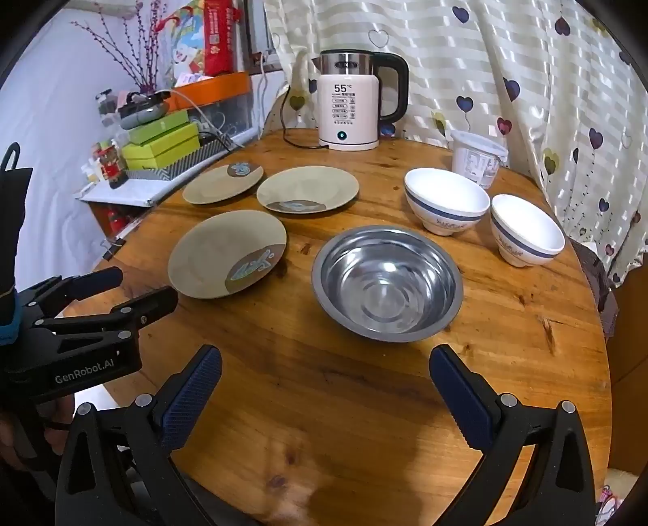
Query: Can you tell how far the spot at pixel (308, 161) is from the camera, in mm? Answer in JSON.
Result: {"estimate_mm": 466}
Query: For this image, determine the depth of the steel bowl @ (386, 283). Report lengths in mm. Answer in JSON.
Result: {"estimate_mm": 240}
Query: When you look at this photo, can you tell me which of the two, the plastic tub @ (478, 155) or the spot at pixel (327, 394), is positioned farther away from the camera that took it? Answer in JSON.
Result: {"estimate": "plastic tub @ (478, 155)"}
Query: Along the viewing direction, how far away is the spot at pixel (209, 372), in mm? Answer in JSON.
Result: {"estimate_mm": 87}
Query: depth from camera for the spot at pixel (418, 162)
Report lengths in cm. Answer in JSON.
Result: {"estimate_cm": 46.6}
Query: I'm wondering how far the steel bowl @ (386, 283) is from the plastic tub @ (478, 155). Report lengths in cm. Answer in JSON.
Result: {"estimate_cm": 31.6}
